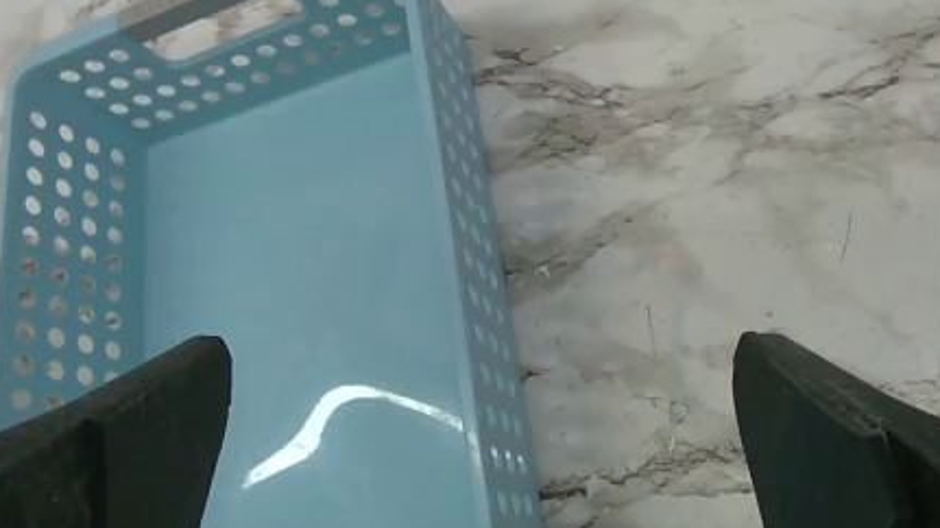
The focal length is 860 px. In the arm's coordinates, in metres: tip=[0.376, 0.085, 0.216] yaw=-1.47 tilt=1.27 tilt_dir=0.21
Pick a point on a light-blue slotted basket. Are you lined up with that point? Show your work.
Light-blue slotted basket: at (275, 190)
Where the gripper would land if lowered vertically: (678, 470)
Error right in the picture ≈ -0.189 m
Error up in the picture ≈ 0.145 m
Picture right, in the arm's axes = (cos(yaw), sin(yaw)) = (cos(-1.47), sin(-1.47)) = (0.101, -0.995)
Picture up, in the arm's axes = (-sin(yaw), cos(yaw)) = (0.995, 0.101)
Move = error right × picture right + error up × picture up = -0.189 × (0.101, -0.995) + 0.145 × (0.995, 0.101) = (0.125, 0.203) m
Target = tip + move = (0.376, 0.085) + (0.125, 0.203) = (0.501, 0.288) m
Length of the move = √(0.125² + 0.203²) = 0.238 m
Lined up (within 0.02 m)? 0.238 ≥ 0.02, so no
